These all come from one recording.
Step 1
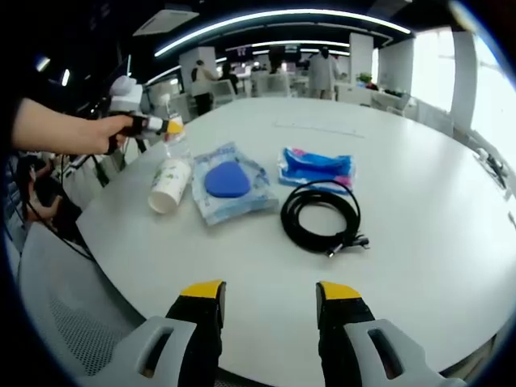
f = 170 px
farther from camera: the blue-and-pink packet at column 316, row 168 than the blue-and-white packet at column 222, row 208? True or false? true
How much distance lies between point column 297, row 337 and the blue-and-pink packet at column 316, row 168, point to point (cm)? It comes to 25.8 cm.
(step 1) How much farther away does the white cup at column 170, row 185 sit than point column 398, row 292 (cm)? Estimated 12.4 cm.
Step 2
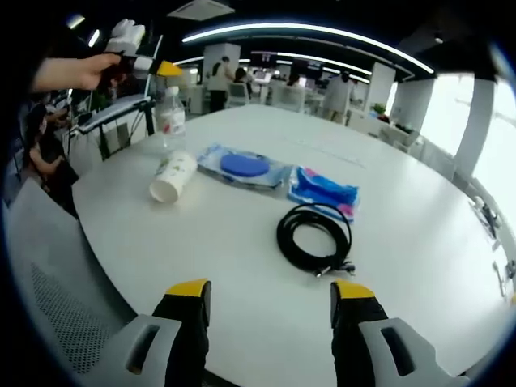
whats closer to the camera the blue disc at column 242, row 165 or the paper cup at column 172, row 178 That's the paper cup.
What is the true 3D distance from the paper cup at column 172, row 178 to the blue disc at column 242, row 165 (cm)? Roughly 15.2 cm.
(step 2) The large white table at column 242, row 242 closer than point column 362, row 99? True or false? true
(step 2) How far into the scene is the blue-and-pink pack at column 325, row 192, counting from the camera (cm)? Its depth is about 29.4 cm.
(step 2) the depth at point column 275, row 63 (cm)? Its depth is about 268.8 cm.
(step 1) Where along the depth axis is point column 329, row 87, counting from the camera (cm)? I'd say 216.0 cm.
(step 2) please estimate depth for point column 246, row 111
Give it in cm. 85.4 cm.
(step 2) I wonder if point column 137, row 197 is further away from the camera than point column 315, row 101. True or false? false
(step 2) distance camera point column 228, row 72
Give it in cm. Point column 228, row 72 sits about 246.9 cm away.
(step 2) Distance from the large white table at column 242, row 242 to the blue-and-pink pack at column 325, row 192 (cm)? ~17.4 cm
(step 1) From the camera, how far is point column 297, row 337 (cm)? Roughly 11.3 cm.
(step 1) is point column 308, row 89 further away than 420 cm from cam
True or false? false
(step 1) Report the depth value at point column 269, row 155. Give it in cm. The depth is 37.0 cm.
